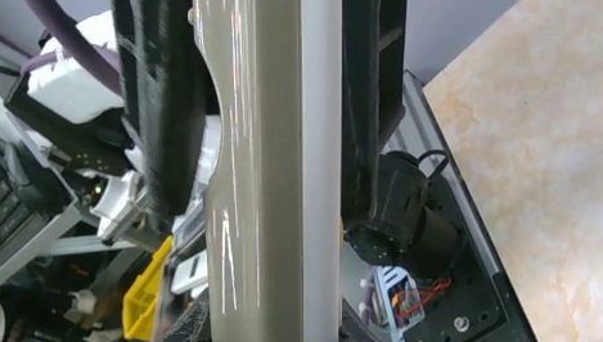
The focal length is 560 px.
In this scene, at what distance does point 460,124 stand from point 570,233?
0.680 feet

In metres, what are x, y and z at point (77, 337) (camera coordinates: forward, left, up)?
(2.898, 1.207, -0.896)

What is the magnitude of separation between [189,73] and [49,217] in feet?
2.264

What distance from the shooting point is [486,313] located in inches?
18.72

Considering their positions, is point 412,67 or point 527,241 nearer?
point 527,241

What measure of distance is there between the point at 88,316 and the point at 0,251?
2.272 metres

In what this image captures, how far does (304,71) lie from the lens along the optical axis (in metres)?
0.080

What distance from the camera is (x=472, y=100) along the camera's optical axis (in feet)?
2.105

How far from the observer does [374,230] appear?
456 mm

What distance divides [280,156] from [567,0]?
620 millimetres

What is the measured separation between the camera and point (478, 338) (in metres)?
0.476

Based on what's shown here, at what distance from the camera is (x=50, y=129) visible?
465 mm

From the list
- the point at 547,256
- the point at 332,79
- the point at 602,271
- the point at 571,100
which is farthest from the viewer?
the point at 571,100

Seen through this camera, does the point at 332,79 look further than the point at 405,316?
No

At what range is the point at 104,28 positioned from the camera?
361mm

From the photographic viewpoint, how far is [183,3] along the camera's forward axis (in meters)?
0.106

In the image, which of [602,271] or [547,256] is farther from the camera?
[547,256]

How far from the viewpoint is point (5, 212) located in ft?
2.469

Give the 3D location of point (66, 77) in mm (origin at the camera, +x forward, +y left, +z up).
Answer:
(413, 174, 68)

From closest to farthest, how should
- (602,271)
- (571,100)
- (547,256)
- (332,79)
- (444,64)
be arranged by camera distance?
1. (332,79)
2. (602,271)
3. (547,256)
4. (571,100)
5. (444,64)

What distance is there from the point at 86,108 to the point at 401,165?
264 millimetres

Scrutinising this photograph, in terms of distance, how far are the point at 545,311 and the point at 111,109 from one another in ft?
1.313

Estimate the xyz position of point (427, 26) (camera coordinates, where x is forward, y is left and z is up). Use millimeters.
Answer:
(739, -162, 185)
